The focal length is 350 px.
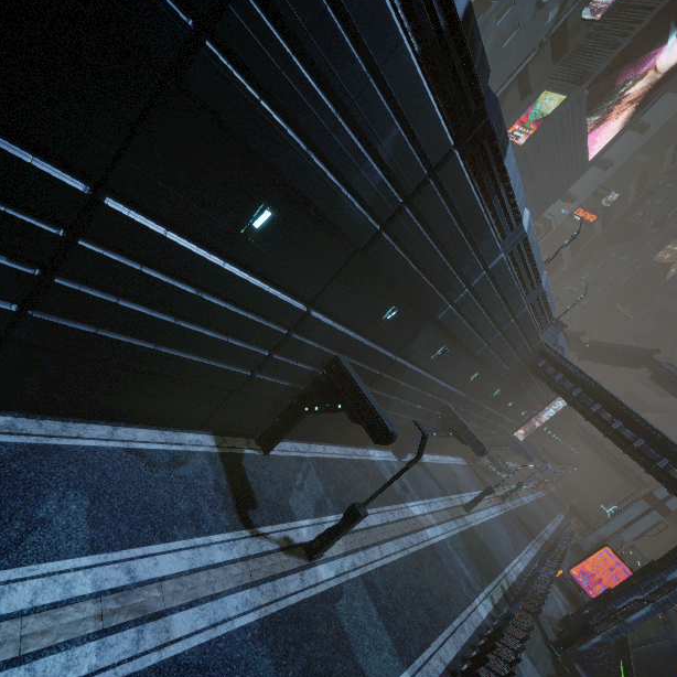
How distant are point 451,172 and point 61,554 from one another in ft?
42.3

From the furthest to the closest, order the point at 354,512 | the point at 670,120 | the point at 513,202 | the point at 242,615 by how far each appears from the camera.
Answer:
the point at 670,120 > the point at 513,202 > the point at 354,512 > the point at 242,615

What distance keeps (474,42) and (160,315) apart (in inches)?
398

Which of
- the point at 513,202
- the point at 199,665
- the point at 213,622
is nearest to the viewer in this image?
the point at 199,665

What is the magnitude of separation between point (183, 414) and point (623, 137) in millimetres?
66201

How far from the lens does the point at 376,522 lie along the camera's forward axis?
1599 cm

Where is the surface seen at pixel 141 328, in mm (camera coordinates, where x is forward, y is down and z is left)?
(8348, -250, 4700)

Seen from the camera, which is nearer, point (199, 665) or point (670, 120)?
point (199, 665)

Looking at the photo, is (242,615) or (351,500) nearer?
(242,615)

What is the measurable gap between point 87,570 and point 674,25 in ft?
273

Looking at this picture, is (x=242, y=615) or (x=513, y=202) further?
(x=513, y=202)

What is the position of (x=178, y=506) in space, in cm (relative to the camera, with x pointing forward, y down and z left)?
(958, 460, 439)

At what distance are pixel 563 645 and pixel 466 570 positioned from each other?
588 centimetres

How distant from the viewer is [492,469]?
3660 centimetres

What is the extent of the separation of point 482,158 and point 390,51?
500 cm

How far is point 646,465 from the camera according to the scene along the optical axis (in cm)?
2046

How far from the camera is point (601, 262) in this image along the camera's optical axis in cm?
6483

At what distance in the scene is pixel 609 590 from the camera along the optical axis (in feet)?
70.1

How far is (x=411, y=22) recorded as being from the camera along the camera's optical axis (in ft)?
24.3

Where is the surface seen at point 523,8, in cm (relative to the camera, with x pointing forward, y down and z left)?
(2127, -1974, -1103)

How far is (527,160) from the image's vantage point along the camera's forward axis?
28.1 meters

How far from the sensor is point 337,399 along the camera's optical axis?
40.9ft

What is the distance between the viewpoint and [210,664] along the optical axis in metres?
7.41
